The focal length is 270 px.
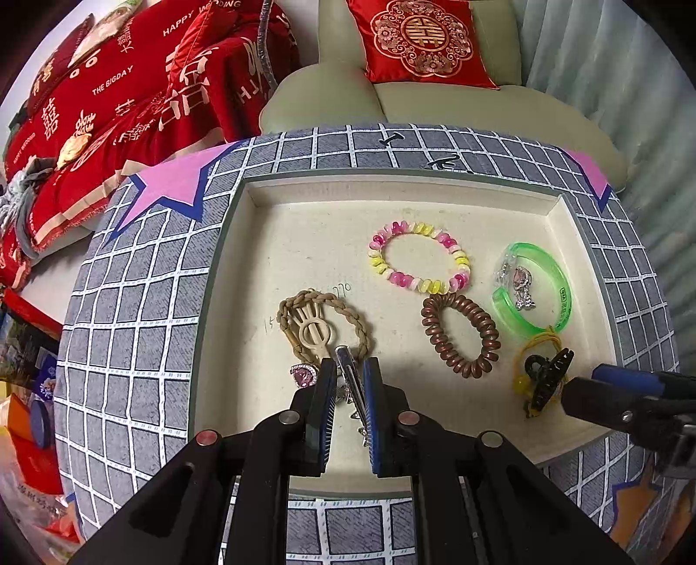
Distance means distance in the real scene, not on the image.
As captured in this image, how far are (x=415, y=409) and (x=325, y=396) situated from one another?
80mm

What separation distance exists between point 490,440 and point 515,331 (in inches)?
4.91

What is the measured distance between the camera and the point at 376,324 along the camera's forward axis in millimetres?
170

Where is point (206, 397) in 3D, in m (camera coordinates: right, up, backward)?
(-0.086, -0.060, -0.135)

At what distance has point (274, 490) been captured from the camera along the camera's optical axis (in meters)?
0.050

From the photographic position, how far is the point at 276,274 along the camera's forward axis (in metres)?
0.188

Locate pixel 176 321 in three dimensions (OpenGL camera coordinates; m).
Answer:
(-0.137, -0.019, -0.179)

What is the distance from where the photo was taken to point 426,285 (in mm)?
164

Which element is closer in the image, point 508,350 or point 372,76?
point 508,350

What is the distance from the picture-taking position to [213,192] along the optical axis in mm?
235

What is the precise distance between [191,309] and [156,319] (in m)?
0.038

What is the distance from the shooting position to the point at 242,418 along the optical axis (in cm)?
14.8

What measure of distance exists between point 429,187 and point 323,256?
4.05 inches

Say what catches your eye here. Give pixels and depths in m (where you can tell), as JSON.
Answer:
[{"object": "red cushion", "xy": [422, 39]}, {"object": "brown coil hair tie", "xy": [460, 332]}, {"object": "pink gem ring", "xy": [302, 376]}, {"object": "cream tray", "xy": [304, 243], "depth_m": 0.198}, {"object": "green bangle", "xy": [535, 296]}, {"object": "pale green sofa", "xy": [435, 108], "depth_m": 0.482}]

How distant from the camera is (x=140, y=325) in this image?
0.177 m

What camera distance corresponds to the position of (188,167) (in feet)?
0.860
